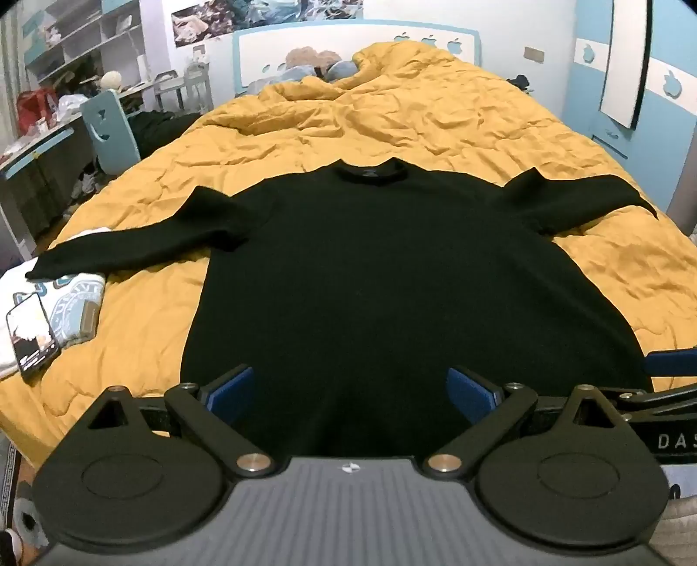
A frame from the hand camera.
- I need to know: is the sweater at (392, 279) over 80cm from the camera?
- no
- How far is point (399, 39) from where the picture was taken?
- 156cm
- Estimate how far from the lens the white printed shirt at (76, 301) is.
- 32cm
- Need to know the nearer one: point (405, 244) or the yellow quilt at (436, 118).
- point (405, 244)
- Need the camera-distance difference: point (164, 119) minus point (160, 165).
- 43cm
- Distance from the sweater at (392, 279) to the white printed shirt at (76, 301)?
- 41cm
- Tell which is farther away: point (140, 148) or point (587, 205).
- point (140, 148)
